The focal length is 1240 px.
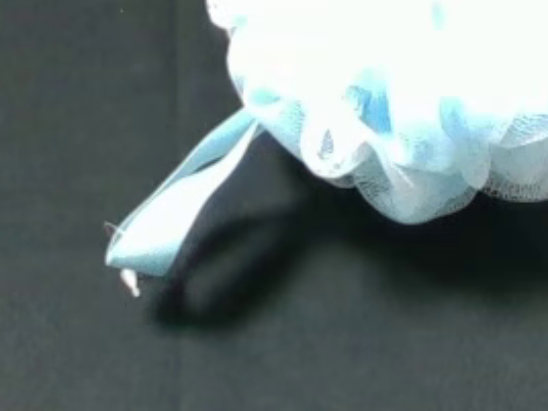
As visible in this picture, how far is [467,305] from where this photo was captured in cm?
38.6

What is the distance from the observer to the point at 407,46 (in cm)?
33.7

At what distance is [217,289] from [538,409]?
0.106m

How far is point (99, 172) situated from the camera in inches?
16.40

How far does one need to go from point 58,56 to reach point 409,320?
6.22 inches

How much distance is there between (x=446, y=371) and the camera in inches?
14.74

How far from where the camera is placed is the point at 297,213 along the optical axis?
0.405 m

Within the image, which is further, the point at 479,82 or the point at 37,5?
the point at 37,5

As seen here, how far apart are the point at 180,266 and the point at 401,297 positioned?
0.071 m

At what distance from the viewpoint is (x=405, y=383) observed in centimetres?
37.3

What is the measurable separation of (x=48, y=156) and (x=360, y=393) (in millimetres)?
134

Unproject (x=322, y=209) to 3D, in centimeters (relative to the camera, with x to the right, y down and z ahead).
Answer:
(1.6, 0.1, 40.6)

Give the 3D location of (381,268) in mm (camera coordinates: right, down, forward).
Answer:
(34, 20, 394)

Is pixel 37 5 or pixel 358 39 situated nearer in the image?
pixel 358 39

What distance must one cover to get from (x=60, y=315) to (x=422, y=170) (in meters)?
0.123

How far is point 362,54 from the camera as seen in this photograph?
34.1 centimetres

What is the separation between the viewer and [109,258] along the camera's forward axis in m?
0.375

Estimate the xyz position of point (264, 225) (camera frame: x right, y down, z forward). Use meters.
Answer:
(-0.003, 0.007, 0.404)

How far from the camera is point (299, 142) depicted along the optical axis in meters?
0.355

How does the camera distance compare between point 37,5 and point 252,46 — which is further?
point 37,5

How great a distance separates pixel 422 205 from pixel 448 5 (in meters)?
0.064
